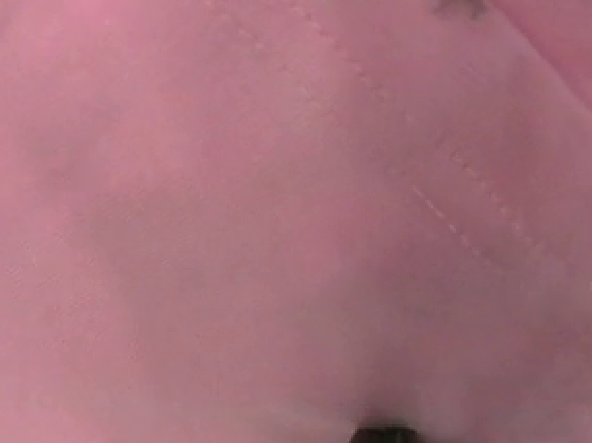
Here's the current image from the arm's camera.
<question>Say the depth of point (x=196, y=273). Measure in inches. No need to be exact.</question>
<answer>5</answer>
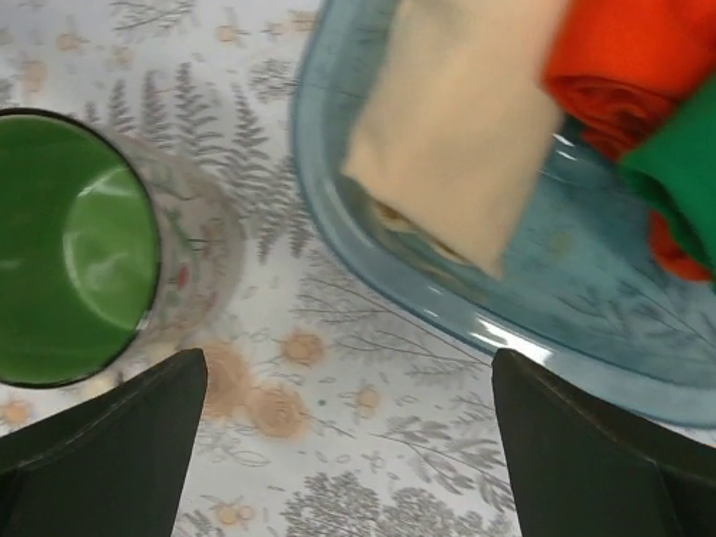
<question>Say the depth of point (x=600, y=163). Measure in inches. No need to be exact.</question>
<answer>12</answer>
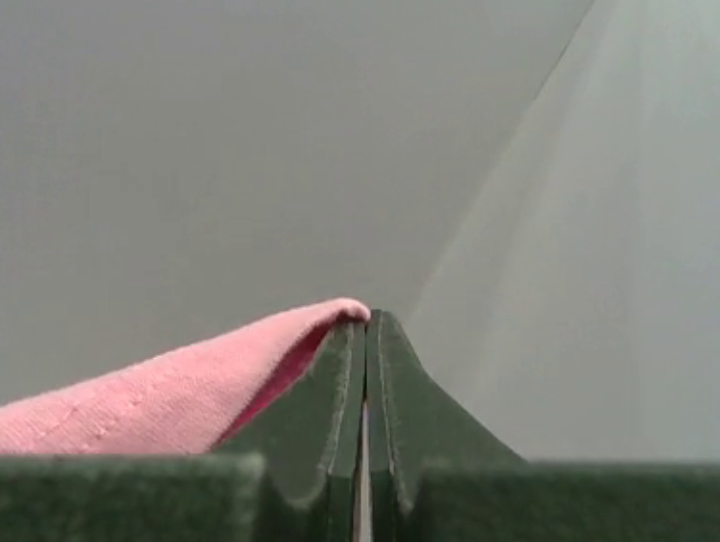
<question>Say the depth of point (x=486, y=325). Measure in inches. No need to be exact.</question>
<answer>28</answer>
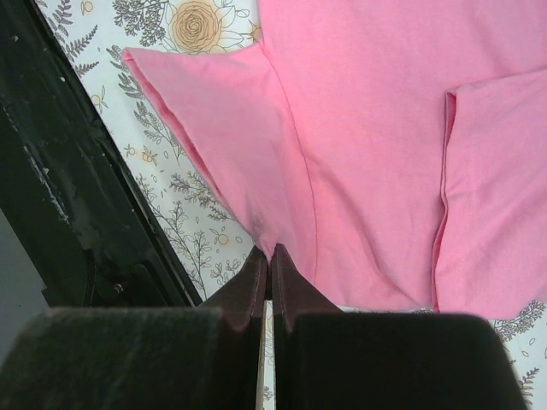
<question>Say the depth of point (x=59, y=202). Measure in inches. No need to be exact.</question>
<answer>12</answer>
